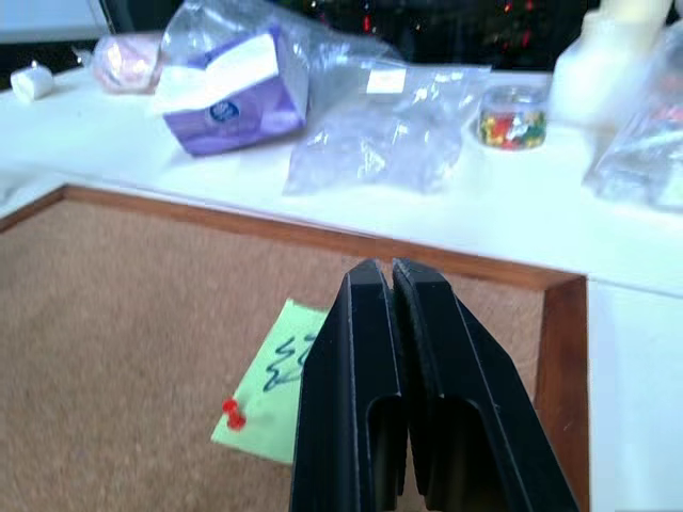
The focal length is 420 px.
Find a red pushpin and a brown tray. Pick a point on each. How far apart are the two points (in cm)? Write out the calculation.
Red pushpin: at (231, 408), depth ≈ 17.0 cm
Brown tray: at (139, 314), depth ≈ 22.1 cm
Offset in the image plane ≈ 6.8 cm
Depth offset = 22.1 - 17.0 = 5.1 cm
Total distance = √(offset in the image plane² + depth offset²) = √(6.8² + 5.1²) = 8.5 cm
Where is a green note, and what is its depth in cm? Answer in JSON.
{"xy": [267, 395], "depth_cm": 17.5}
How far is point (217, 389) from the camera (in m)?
0.179
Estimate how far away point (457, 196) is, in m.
0.304
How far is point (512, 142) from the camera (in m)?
0.368
